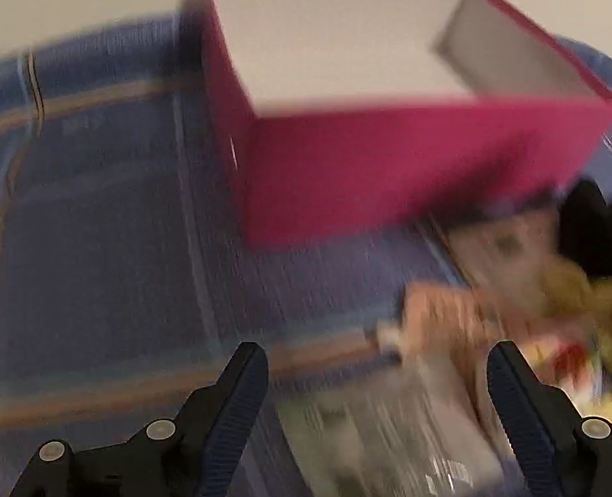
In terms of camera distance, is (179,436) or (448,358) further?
(448,358)

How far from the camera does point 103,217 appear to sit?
0.852 feet

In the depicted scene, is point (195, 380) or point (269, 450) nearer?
point (269, 450)

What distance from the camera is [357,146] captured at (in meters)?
0.20

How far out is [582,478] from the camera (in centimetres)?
5.6

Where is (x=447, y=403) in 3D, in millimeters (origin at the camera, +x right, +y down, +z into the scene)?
(70, 81, 189)

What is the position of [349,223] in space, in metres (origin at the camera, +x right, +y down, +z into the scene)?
(0.028, -0.016, 0.261)

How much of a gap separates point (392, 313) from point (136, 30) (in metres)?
0.35

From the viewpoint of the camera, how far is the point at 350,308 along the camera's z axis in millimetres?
236

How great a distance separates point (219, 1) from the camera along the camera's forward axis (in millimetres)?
325

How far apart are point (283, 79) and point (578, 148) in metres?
0.28

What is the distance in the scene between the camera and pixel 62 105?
345 mm

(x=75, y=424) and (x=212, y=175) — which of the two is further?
(x=212, y=175)

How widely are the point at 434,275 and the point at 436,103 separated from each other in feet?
0.38

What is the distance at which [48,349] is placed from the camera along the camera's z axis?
7.87 inches

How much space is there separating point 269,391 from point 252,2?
335 millimetres

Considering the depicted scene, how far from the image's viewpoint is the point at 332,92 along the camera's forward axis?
1.184 ft

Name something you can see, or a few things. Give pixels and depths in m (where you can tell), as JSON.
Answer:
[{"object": "blue plaid bedspread", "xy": [80, 255], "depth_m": 0.240}, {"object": "clear-wrapped flat packet", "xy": [403, 453]}]
